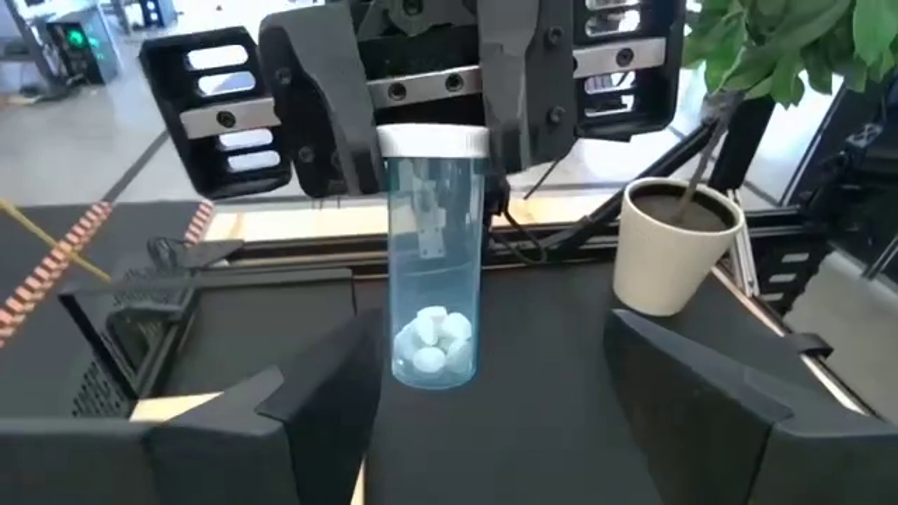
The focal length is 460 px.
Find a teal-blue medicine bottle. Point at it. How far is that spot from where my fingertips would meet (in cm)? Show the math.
Where the fingertips would meet: pixel (494, 336), depth ~ 11.0 cm
Teal-blue medicine bottle: pixel (435, 153), depth ~ 9.9 cm
Ahead = object depth - fingertip depth = 9.9 - 11.0 = -1.1 cm
Right of the fingertips ~ -1.4 cm
Down from the fingertips ~ -4.2 cm
Distance = sqrt(ahead**2 + right**2 + down**2) = sqrt((-1.1)**2 + (-1.4)**2 + (-4.2)**2) = 4.6 cm
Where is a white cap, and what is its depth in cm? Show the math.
Location: (410, 139)
Opposite edges: (379, 140), (487, 140)
Size in the image = 487 - 379 = 108 px
Real size ~ 2.4 cm
Depth = focal length * real size / size in the image = 460 * 2.4 / 108 = 10.2 cm
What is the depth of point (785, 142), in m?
2.795
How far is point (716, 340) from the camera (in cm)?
55.1
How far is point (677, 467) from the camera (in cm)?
7.8
